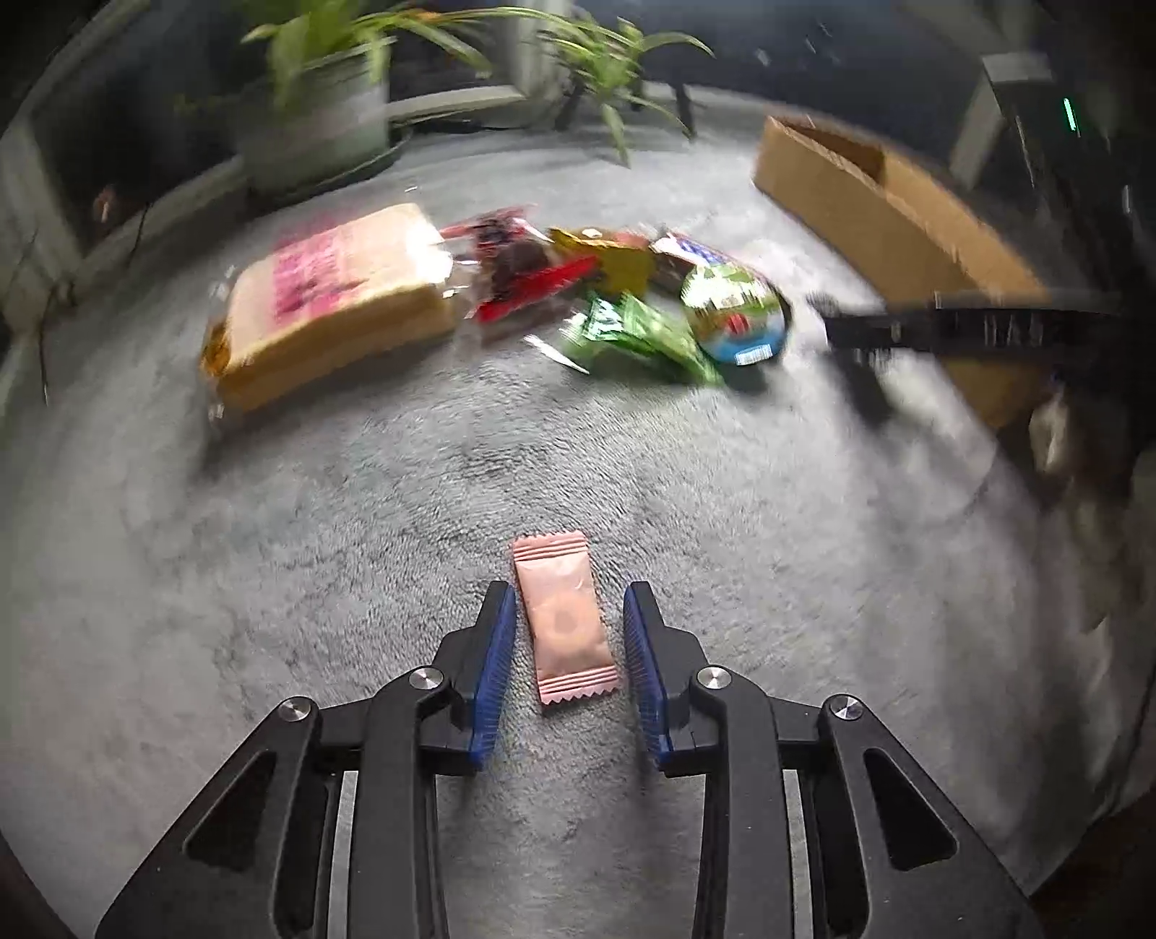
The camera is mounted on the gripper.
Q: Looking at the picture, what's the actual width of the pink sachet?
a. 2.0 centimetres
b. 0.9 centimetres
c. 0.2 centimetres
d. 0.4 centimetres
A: a
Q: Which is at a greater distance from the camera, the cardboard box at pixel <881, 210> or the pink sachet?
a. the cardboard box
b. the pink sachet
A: a
